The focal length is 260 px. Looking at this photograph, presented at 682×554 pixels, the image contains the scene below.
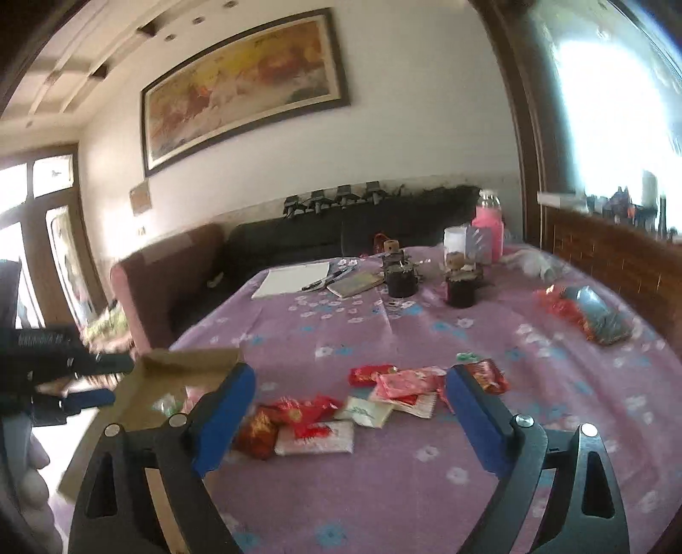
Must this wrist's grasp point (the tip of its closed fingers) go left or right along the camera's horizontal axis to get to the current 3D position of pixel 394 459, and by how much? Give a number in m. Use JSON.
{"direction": "right", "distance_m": 0.042}

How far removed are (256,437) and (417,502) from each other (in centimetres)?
16.6

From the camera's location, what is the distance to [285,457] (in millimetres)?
219

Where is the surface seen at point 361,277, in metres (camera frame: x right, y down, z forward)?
(0.034, -0.038, 0.632)

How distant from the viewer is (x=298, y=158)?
164.7 centimetres

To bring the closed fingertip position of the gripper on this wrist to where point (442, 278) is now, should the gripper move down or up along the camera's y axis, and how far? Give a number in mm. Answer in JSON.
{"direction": "up", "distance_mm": 69}

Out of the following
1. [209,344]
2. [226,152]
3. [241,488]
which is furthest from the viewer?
[226,152]

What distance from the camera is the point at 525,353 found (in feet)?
0.941

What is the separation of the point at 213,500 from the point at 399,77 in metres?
2.146

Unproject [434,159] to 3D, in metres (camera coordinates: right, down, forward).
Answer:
(0.602, -0.923, 1.575)

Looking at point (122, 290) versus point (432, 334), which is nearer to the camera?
point (432, 334)

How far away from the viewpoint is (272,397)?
305mm

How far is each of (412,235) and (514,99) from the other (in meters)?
1.224

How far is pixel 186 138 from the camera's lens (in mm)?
1605

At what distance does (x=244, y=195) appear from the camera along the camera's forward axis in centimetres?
178.3

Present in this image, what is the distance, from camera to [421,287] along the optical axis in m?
0.529

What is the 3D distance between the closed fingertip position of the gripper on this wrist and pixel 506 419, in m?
0.080

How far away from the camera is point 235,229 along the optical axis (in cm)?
174.8

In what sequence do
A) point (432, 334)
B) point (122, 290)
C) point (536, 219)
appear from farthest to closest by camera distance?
point (536, 219) > point (122, 290) > point (432, 334)

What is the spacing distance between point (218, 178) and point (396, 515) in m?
2.190

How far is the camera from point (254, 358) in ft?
1.270

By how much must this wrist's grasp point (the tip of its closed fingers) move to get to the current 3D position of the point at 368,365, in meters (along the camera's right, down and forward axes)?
(0.026, 0.059, 0.210)

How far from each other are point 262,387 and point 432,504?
25.4 centimetres

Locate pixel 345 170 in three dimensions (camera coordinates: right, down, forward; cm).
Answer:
(-1.8, -83.8, 165.2)

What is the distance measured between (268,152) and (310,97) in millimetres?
511

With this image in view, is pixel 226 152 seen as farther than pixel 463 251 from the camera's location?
Yes

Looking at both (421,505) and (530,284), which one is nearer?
(421,505)
